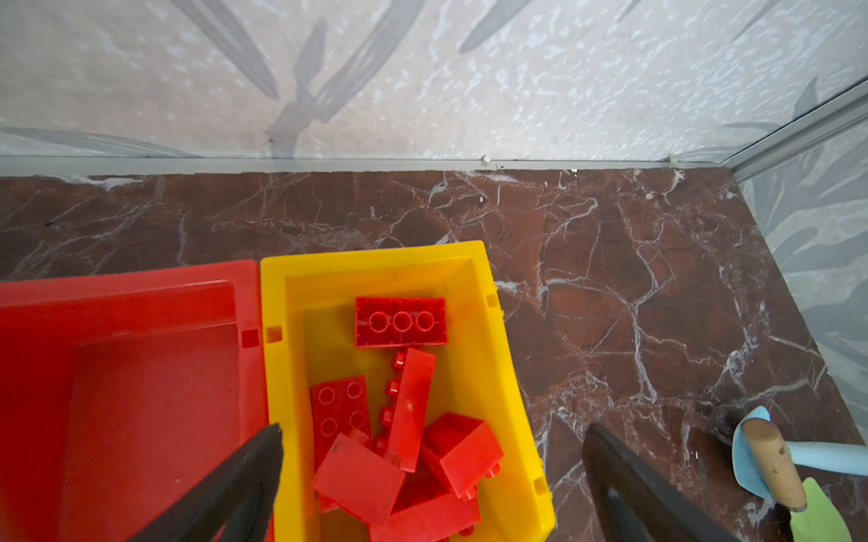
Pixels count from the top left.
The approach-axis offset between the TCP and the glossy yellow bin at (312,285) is 83mm.
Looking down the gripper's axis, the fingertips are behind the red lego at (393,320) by 107mm.
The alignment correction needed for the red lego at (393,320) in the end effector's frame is 24mm left and 32mm down.
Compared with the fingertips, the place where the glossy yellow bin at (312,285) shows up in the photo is higher.
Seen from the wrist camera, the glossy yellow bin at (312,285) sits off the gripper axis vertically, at 7mm up.
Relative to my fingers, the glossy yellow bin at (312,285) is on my left.
